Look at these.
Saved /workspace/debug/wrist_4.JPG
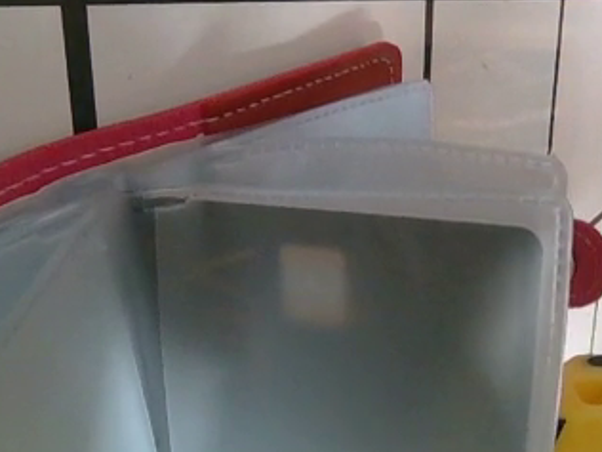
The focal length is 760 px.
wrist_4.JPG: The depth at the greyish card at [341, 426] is 4 inches.
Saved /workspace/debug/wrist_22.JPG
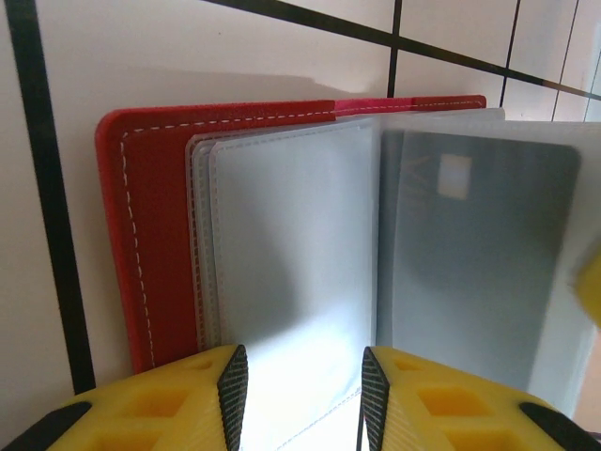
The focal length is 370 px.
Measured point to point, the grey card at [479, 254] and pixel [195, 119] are 3 inches apart.
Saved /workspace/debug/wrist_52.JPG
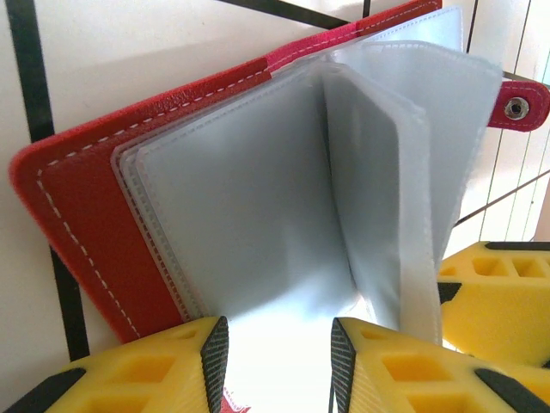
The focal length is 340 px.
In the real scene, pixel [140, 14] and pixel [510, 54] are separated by 10 inches, point to point.
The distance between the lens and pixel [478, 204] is 10 inches.
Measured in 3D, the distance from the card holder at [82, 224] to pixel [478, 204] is 11 inches.
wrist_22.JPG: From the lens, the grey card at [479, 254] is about 4 inches away.
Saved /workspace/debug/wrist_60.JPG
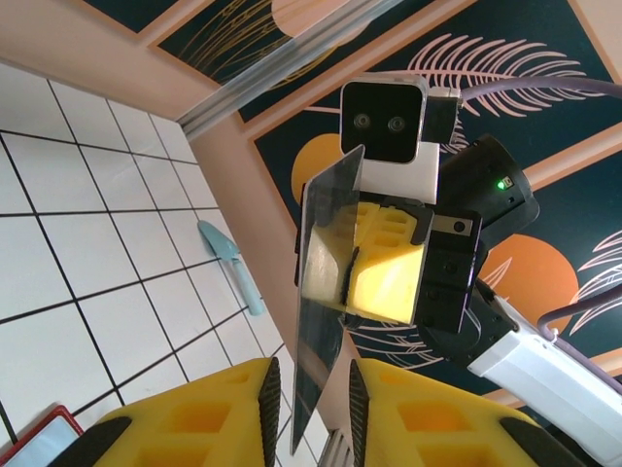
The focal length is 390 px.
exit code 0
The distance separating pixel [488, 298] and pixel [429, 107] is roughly 8 inches.
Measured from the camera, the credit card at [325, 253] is 4 inches away.
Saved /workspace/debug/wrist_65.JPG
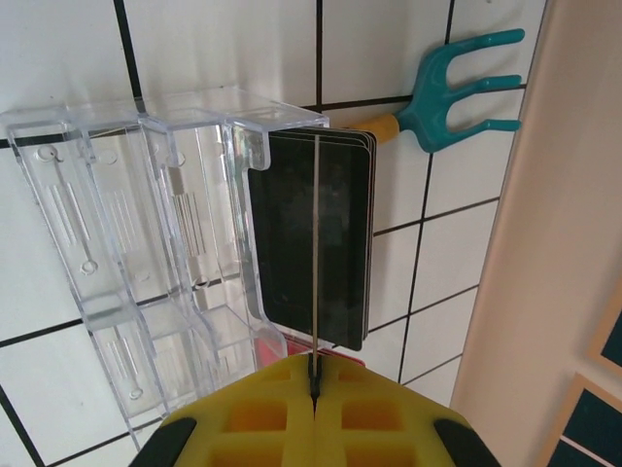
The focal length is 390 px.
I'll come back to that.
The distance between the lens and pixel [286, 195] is 5 inches.
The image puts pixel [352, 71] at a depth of 9 inches.
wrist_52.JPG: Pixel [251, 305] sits 4 inches from the camera.
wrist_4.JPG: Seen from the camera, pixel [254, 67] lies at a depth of 5 inches.
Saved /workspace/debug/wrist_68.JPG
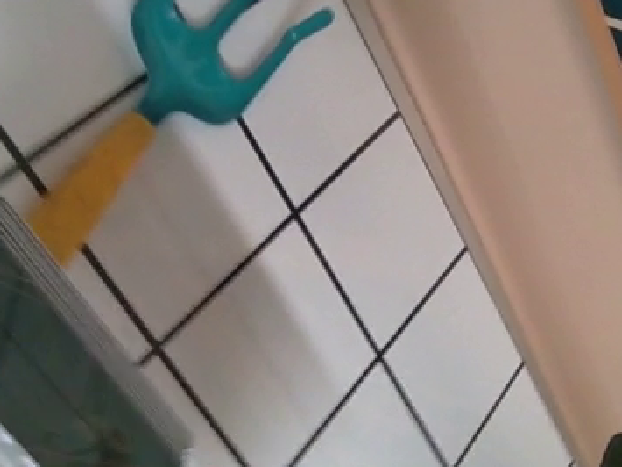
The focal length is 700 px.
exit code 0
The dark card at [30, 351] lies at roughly 7 inches from the camera.
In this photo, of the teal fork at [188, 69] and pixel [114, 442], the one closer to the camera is pixel [114, 442].
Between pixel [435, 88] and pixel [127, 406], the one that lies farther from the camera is pixel [435, 88].
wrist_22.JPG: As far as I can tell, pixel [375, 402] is 3 inches from the camera.
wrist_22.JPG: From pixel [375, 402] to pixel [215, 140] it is 3 inches.
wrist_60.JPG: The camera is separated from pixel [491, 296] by 13 inches.
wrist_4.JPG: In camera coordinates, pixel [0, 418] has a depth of 3 inches.
